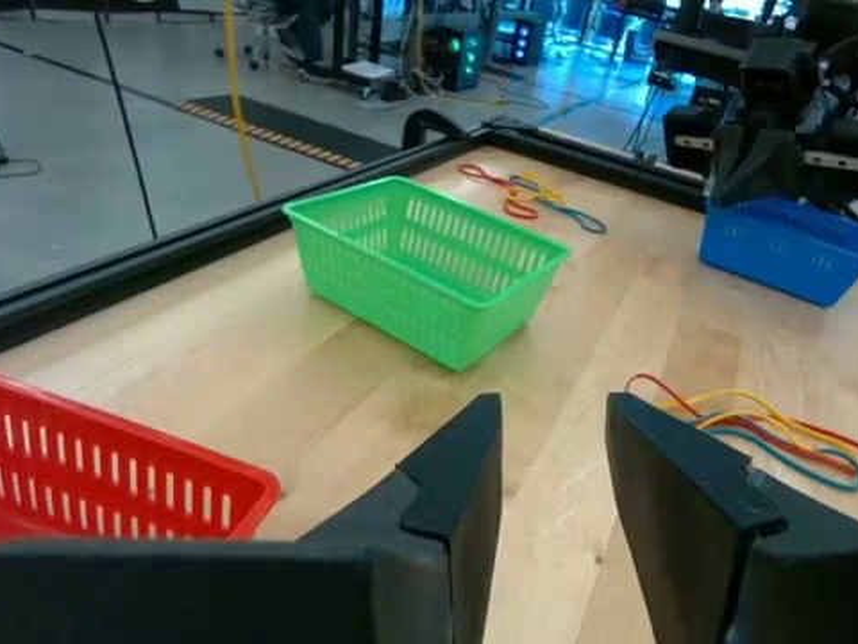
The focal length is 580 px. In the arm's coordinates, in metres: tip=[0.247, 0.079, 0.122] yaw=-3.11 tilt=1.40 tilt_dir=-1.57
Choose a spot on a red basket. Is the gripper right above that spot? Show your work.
Red basket: at (40, 466)
Spot straight below the gripper: below the picture
Gap right in the picture ≈ -0.157 m
Gap up in the picture ≈ 0.065 m
Picture right, in the arm's axes = (cos(yaw), sin(yaw)) = (cos(-3.11), sin(-3.11)) = (-1.000, -0.032)
Picture up, in the arm's axes = (-sin(yaw), cos(yaw)) = (0.032, -1.000)
Move = gap right · picture right + gap up · picture up = -0.157 · (-1.000, -0.032) + 0.065 · (0.032, -1.000) = (0.159, -0.060) m
Goal = tip + move = (0.247, 0.079) + (0.159, -0.060) = (0.406, 0.019) m
Length of the move = √(0.159² + (-0.060)²) = 0.170 m
Lined up (within 0.02 m)? 0.170 ≥ 0.02, so no
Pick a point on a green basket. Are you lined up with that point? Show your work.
Green basket: at (445, 262)
Spot straight below the gripper: below the picture
Gap right in the picture ≈ -0.032 m
Gap up in the picture ≈ 0.308 m
Picture right, in the arm's axes = (cos(yaw), sin(yaw)) = (cos(-3.11), sin(-3.11)) = (-1.000, -0.032)
Picture up, in the arm's axes = (-sin(yaw), cos(yaw)) = (0.032, -1.000)
Move = gap right · picture right + gap up · picture up = -0.032 · (-1.000, -0.032) + 0.308 · (0.032, -1.000) = (0.042, -0.307) m
Goal = tip + move = (0.247, 0.079) + (0.042, -0.307) = (0.289, -0.228) m
Length of the move = √(0.042² + (-0.307)²) = 0.310 m
Lined up (within 0.02 m)? 0.310 ≥ 0.02, so no
